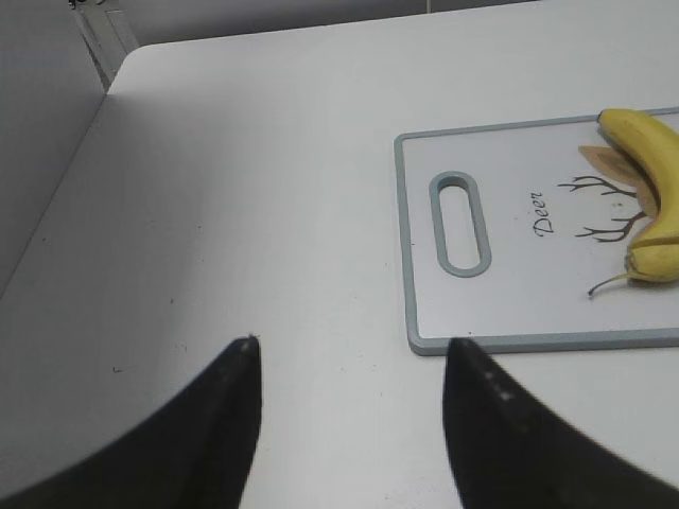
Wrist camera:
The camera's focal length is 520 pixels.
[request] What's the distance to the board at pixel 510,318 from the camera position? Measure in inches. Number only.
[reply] 14.1
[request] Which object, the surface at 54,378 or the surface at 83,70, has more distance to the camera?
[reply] surface at 83,70
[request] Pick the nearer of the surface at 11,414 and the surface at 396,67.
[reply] surface at 11,414
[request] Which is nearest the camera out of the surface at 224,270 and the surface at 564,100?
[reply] surface at 224,270
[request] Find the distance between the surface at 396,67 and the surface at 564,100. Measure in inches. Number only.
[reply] 7.1
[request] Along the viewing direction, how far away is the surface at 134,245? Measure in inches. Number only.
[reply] 18.1
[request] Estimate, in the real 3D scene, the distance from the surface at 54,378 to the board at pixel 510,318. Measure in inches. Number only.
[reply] 13.0
